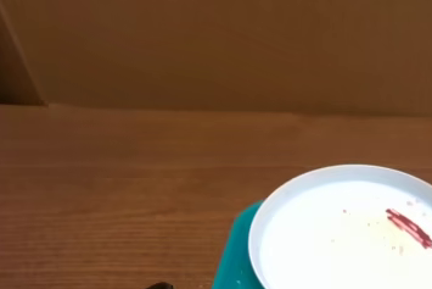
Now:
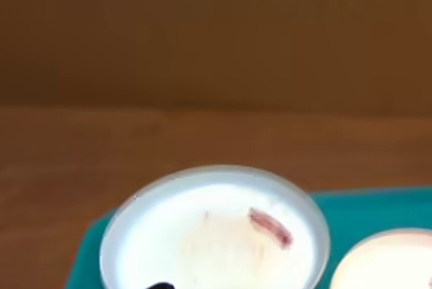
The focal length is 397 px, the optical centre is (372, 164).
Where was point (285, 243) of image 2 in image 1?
[426, 245]
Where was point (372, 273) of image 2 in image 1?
out of view
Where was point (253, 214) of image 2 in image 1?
[391, 213]
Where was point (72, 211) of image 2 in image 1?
[224, 201]
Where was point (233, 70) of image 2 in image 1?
[366, 75]
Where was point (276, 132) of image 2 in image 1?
[408, 136]
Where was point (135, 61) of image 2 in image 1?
[279, 70]
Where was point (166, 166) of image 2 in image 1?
[304, 165]
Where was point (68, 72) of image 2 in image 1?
[224, 82]
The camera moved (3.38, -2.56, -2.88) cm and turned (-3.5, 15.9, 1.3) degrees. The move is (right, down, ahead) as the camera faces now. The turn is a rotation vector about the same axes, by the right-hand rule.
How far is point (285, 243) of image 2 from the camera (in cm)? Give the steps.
Match in image 1: (426, 245)
Lens distortion: small
Without the rotation = (426, 245) rotated by (3.5, -15.9, -1.3) degrees = (317, 220)
Disparity in x = 317 - 285 = 32 px
Pixels from centre = 317 - 372 = -55 px
Depth = (focal length * move right - pixels from centre * move ahead) / disparity = (397 * 3.38 - (-55) * (-2.88)) / 32 = (1341.86 - 158.4) / 32 = 1183.46 / 32 = 37.0 cm
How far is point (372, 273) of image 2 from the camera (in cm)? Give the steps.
Match in image 1: out of view, so can't triangulate
Depth by eye ≈ 36.8 cm
